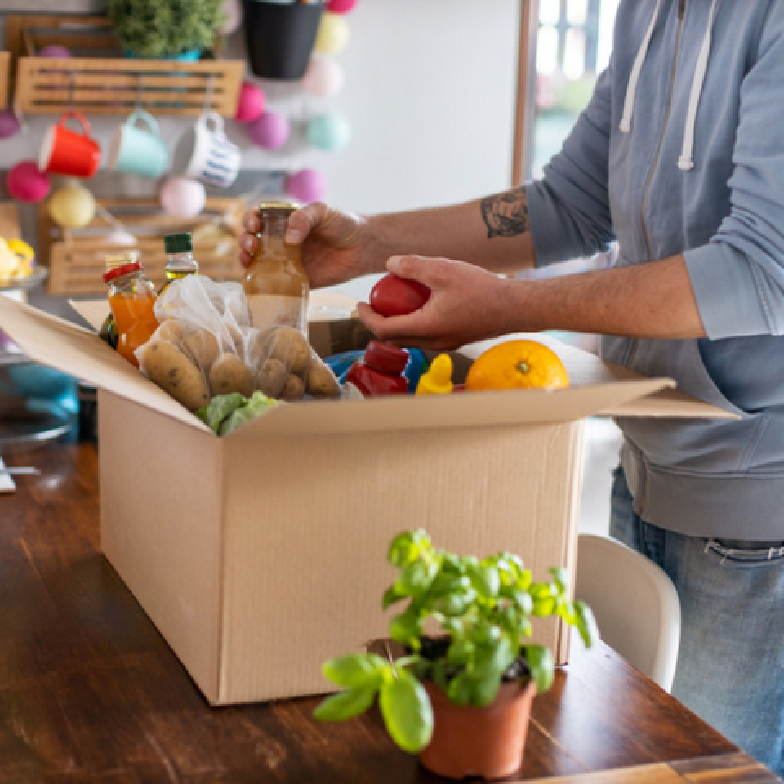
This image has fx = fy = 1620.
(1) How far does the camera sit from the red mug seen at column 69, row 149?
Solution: ~2.85 m.
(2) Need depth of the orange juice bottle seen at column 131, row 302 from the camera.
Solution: ~1.49 m.
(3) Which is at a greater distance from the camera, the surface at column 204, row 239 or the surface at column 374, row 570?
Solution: The surface at column 204, row 239.
